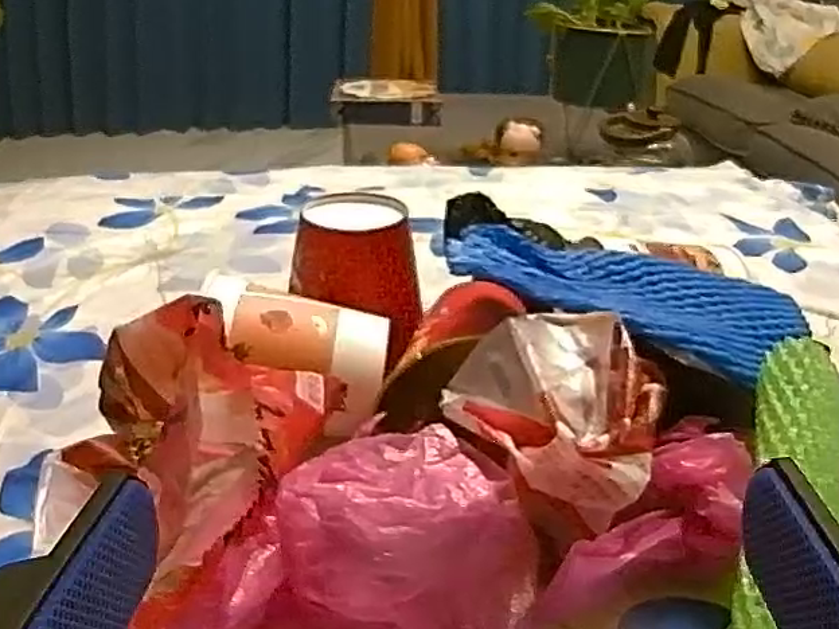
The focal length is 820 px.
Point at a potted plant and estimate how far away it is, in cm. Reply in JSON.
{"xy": [598, 27], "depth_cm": 154.3}
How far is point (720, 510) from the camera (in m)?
0.26
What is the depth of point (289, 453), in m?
0.25
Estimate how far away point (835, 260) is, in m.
0.58
